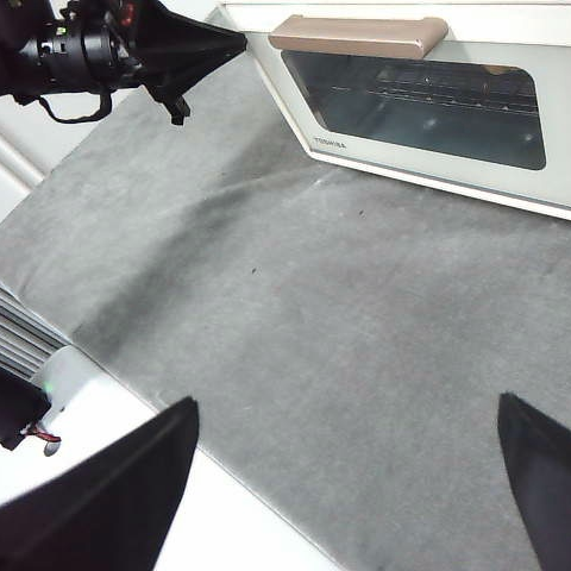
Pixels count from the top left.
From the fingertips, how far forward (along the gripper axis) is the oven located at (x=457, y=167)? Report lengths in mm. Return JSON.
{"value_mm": 334}
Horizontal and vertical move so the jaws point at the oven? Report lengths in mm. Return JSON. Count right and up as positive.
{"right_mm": 89, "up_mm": 3}
